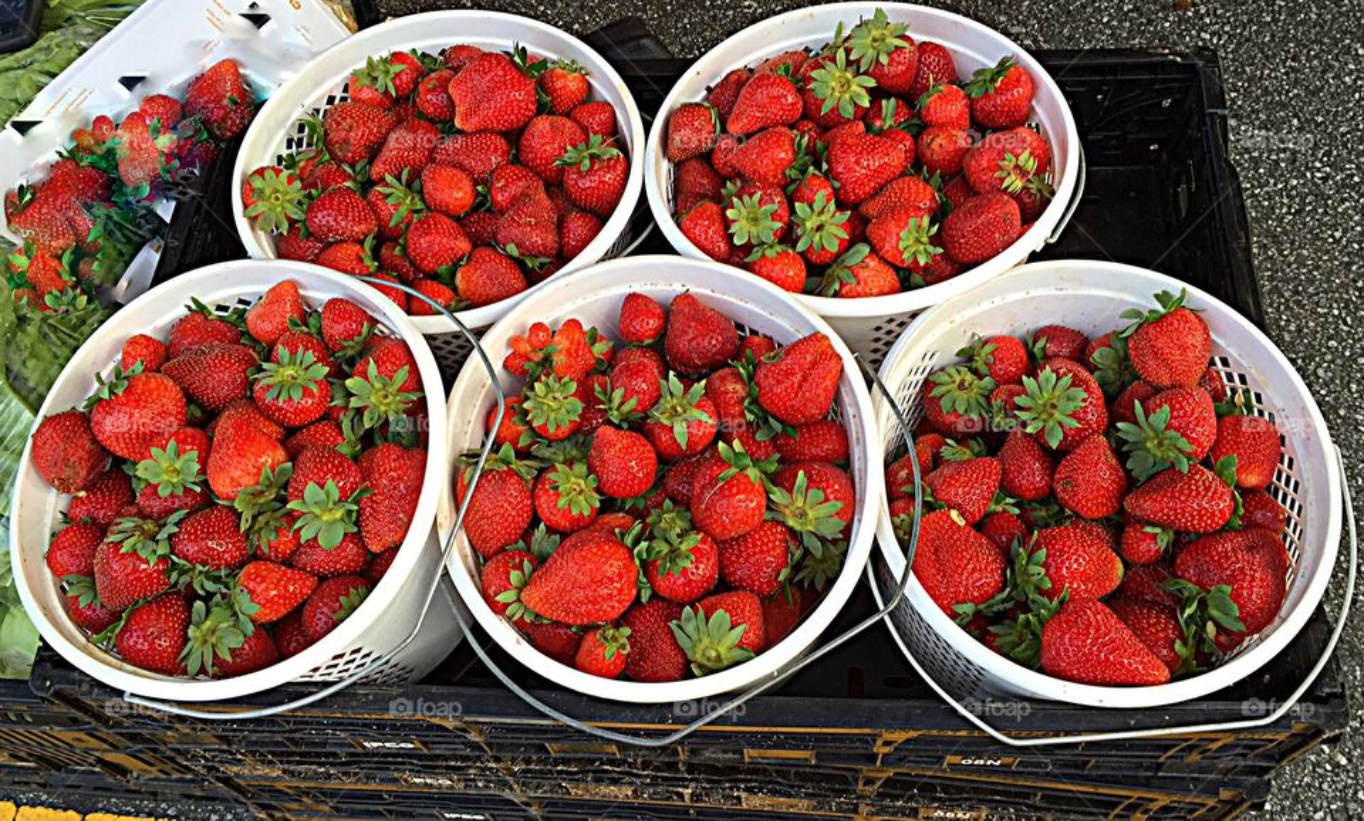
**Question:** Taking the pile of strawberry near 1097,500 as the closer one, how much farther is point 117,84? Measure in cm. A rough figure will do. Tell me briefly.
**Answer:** The gap is 14 cm.

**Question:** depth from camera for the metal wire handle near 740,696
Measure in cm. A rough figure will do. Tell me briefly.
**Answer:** Maybe 60 cm.

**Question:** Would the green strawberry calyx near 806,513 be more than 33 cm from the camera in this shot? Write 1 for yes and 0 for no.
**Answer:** 1

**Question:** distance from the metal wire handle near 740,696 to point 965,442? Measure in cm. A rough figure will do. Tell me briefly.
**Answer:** Looks like 21 cm.

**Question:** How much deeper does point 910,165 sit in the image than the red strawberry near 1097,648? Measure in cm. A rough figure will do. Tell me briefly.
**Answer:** Around 14 cm, I think.

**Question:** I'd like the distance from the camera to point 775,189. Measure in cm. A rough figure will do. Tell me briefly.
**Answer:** That's 73 cm.

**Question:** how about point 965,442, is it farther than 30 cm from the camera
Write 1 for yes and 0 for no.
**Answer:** 1

